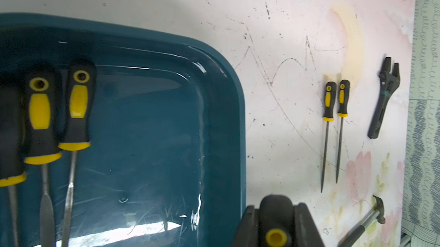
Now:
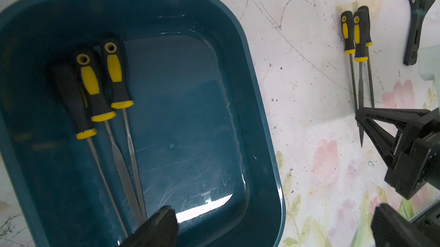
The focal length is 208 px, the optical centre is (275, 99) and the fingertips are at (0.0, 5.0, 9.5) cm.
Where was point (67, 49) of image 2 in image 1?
[18, 65]
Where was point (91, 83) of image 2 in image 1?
[40, 114]
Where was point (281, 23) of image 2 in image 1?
[273, 80]
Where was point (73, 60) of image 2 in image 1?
[25, 83]
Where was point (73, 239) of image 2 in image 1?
out of view
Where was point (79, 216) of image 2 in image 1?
out of view
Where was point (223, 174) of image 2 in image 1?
[176, 237]
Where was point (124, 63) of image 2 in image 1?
[92, 96]
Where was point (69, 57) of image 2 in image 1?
[19, 79]
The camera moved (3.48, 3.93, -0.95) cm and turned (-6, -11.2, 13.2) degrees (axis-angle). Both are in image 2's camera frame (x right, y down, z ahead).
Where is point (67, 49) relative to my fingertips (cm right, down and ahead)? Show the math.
Same point in image 1: (18, 65)
Lens distortion: small
Corrected for the turn = (18, 65) rotated by (6, 11.2, -13.2) degrees = (97, 96)
Disparity in y = 96 - 49 = 47 px
Pixels from centre = 96 - 99 = -3 px
Depth = (focal length * move down - pixels from centre * move ahead) / disparity = (208 * 3.93 - (-3) * (-0.95)) / 47 = (817.44 - 2.85) / 47 = 814.59 / 47 = 17.3 cm
Right of the camera ≈ -17.3 cm
Down from the camera ≈ -3.9 cm
Offset = (right, down, depth) - fingertips = (-17.3, -3.9, 17.3) - (0.0, 5.0, 9.5) = (-17.3, -8.9, 7.8) cm
If I closed now, would that point be between the fingertips? no
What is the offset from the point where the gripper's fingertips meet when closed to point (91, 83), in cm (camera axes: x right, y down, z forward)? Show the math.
Same point in image 1: (40, 114)
Lens distortion: small
Corrected for the turn = (40, 114) rotated by (6, 11.2, -13.2) degrees = (124, 131)
Disparity in y = 131 - 83 = 48 px
Pixels from centre = 131 - 99 = 32 px
Depth = (focal length * move down - pixels from centre * move ahead) / disparity = (208 * 3.93 - 32 * (-0.95)) / 48 = (817.44 - (-30.4)) / 48 = 847.84 / 48 = 17.7 cm
Right of the camera = (x - centre x) * depth / focal length = (91 - 275) * 17.7 / 208 = -15.7 cm
Down from the camera = (y - centre y) * depth / focal length = (83 - 99) * 17.7 / 208 = -1.4 cm
Offset = (right, down, depth) - fingertips = (-15.7, -1.4, 17.7) - (0.0, 5.0, 9.5) = (-15.7, -6.4, 8.2) cm
If I closed now, would that point be between the fingertips? no
